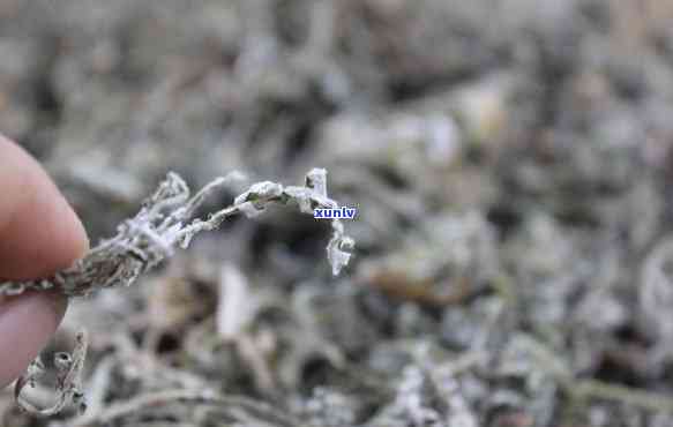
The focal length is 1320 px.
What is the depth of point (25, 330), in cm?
15.7
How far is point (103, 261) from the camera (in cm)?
15.8
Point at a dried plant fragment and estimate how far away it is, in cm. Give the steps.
Position in the image: (62, 380)
Edge pixels: (27, 411), (87, 345)
Size in the image = √((87 − 27)² + (411 − 345)²) = 89 px
Physical size ≈ 1.1 cm
Distance = focal length × physical size / size in the image = 1320 × 1.1 / 89 = 16.3 cm
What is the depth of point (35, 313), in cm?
15.9
